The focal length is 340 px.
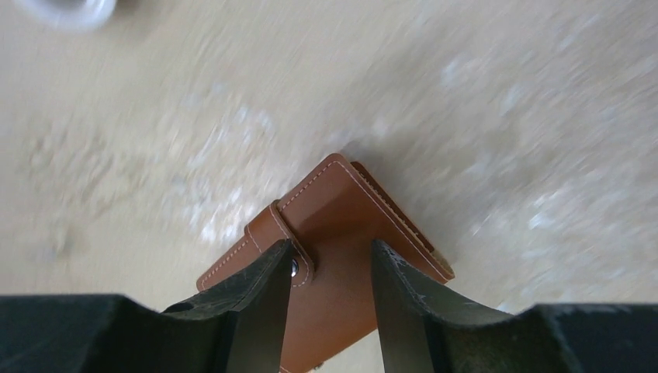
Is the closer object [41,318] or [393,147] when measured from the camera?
[41,318]

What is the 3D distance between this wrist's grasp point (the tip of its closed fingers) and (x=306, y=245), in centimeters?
1.2

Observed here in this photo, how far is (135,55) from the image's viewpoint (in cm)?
16.9

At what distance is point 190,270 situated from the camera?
0.645ft

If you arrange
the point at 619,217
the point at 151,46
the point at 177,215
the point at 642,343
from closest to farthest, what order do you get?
the point at 642,343 < the point at 619,217 < the point at 151,46 < the point at 177,215

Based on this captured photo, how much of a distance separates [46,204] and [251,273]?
19.2 centimetres

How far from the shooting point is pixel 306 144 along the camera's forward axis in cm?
16.1

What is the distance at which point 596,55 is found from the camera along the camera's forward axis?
0.416 ft

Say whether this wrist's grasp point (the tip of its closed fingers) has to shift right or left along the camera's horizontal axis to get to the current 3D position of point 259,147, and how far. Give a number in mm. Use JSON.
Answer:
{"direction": "left", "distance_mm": 36}

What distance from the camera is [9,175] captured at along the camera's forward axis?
0.21 m

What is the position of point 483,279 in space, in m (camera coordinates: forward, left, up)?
(0.159, -0.071, -0.042)

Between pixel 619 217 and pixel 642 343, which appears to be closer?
pixel 642 343

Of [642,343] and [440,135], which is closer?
[642,343]

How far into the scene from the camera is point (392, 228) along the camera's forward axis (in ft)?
0.47

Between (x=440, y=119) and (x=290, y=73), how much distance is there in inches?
2.77

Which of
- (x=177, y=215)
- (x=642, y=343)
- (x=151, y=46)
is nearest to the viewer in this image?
(x=642, y=343)

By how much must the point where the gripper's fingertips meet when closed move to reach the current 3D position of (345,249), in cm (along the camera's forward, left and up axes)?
(0.2, -0.7, 0.0)

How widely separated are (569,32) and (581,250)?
0.09 metres

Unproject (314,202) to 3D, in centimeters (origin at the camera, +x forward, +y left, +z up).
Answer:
(14.8, 0.9, -0.5)

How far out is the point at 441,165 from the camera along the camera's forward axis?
15.0cm

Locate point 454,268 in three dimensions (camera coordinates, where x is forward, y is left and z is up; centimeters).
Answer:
(16.1, -5.7, -3.7)

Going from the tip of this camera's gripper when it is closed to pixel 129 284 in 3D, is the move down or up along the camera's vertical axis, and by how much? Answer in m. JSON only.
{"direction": "down", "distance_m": 0.032}

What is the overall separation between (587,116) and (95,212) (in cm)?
25.8

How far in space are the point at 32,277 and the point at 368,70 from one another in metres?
0.26

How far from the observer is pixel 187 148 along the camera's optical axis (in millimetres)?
176

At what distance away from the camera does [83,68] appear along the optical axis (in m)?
0.18
